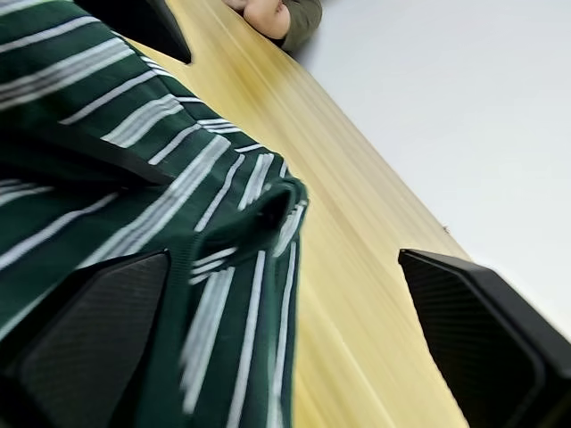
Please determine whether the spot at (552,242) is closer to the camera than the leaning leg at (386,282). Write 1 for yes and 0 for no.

I'd need a view that shows the leaning leg, and this one doesn't.

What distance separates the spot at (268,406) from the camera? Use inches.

From where the picture was taken, the spot at (268,406) is about 4.0 inches away.

